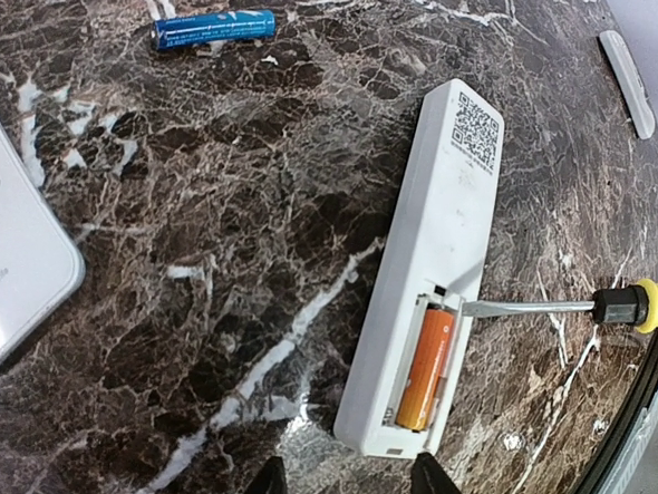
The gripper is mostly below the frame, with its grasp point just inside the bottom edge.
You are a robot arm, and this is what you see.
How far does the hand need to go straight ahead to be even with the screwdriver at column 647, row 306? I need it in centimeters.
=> The approach depth from the fingertips to the screwdriver at column 647, row 306 is about 2.4 centimeters.
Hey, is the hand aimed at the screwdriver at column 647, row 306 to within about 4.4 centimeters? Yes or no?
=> no
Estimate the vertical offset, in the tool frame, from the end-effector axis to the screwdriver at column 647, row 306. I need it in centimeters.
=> For the arm to point straight at the screwdriver at column 647, row 306, its up/down shift in the gripper's own frame is 3.5 centimeters up.
